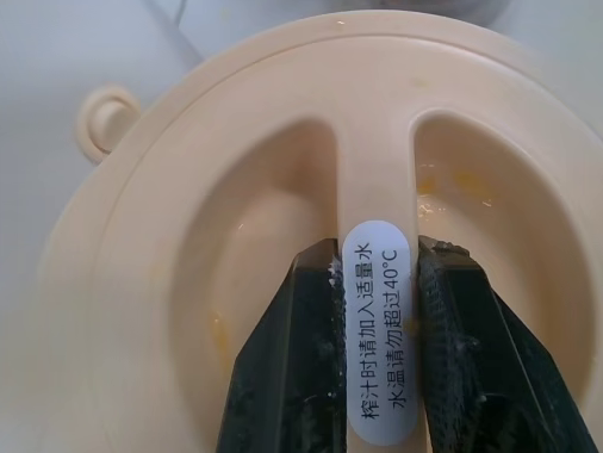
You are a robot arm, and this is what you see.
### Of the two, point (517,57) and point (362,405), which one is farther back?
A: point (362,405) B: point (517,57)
B: point (517,57)

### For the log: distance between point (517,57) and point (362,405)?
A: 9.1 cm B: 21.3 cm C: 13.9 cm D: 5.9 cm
A: 9.1 cm

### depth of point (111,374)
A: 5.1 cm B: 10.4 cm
B: 10.4 cm

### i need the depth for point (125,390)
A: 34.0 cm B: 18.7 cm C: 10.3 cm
C: 10.3 cm

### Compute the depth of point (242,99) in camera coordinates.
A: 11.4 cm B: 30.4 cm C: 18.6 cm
A: 11.4 cm

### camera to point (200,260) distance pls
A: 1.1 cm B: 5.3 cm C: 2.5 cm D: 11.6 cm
D: 11.6 cm

